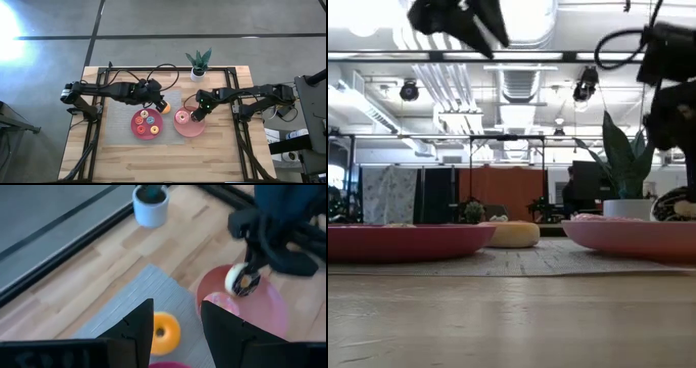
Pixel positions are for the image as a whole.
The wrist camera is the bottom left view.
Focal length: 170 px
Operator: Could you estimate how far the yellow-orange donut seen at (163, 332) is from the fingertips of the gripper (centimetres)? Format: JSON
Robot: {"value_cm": 23.5}
